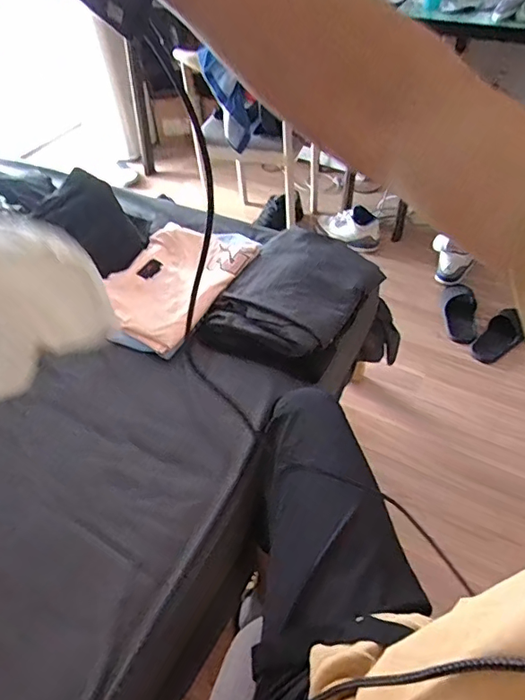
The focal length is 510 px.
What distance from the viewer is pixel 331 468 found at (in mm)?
733

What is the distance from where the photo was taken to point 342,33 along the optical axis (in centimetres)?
28.8

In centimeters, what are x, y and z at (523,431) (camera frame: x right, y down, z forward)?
(68.4, 21.4, 131.6)

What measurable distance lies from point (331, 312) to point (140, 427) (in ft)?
1.349

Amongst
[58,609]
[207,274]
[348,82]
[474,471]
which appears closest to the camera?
[348,82]

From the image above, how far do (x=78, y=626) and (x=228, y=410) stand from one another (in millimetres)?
381

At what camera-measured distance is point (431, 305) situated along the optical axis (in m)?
1.664

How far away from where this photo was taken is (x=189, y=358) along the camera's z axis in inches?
38.77

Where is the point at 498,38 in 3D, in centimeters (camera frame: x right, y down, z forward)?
(60.2, -79.3, 129.1)

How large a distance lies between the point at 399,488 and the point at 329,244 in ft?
2.019

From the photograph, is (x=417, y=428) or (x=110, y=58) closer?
(x=417, y=428)

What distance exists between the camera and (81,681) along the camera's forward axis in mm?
644

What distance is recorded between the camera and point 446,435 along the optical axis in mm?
1338

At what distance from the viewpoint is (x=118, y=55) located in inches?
82.63

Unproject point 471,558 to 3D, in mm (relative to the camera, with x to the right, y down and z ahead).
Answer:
(465, 464, 1116)

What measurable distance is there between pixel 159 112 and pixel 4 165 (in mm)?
1209

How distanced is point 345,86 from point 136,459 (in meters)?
0.707

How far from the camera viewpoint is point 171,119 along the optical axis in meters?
2.520

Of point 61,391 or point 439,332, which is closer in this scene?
point 61,391

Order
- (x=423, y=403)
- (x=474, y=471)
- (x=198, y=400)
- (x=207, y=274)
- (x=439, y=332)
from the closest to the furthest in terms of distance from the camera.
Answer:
(x=198, y=400), (x=207, y=274), (x=474, y=471), (x=423, y=403), (x=439, y=332)

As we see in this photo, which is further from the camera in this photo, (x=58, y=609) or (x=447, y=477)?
(x=447, y=477)

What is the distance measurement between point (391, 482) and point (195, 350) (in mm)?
604

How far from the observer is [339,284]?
1.021m
